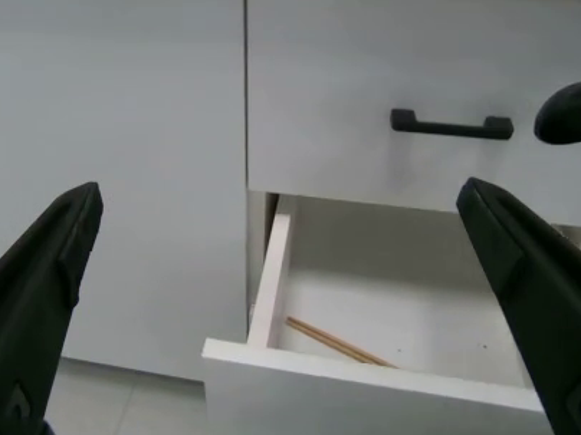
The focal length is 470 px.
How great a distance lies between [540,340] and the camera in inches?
3.96

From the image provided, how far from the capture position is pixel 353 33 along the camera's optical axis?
0.400 meters

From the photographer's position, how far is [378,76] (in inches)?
16.63

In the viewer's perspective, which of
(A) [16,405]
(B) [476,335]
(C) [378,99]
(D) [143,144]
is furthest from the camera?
(B) [476,335]

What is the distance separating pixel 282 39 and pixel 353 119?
0.326ft

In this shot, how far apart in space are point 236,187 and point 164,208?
9.7cm

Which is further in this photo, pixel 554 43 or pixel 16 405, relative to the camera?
pixel 554 43

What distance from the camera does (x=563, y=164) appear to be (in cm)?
46.2

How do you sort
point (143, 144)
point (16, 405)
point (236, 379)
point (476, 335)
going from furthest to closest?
point (476, 335) → point (143, 144) → point (236, 379) → point (16, 405)

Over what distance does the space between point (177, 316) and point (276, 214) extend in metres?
0.249

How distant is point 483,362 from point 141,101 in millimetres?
489

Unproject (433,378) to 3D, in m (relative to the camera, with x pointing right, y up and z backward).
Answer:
(0.108, -0.124, -0.368)

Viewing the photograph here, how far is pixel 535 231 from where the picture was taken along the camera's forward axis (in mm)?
110

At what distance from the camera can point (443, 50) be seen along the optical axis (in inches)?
15.90

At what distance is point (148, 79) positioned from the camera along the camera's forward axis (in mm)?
443

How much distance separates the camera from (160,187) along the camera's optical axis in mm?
525

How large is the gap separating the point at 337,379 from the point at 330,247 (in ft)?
1.125

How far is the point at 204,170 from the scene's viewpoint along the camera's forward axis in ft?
1.655

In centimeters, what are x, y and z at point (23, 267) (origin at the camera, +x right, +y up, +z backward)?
(-5.4, -1.0, -9.1)

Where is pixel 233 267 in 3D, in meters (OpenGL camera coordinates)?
(-0.074, -0.065, -0.594)

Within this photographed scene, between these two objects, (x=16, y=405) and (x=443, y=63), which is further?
(x=443, y=63)

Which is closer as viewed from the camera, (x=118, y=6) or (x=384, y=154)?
(x=118, y=6)

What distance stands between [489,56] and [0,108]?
479 millimetres
